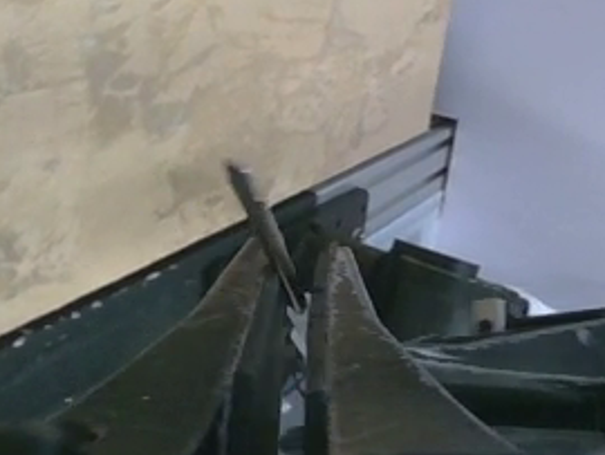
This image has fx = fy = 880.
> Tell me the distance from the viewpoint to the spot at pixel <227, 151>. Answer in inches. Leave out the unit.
19.7
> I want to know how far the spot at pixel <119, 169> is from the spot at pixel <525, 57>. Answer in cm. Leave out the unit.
46.5
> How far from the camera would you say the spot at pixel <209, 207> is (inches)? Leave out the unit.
19.7
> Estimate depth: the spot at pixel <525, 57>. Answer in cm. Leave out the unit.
76.3
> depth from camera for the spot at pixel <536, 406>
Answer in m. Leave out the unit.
0.238
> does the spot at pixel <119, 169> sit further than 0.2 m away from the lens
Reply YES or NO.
YES
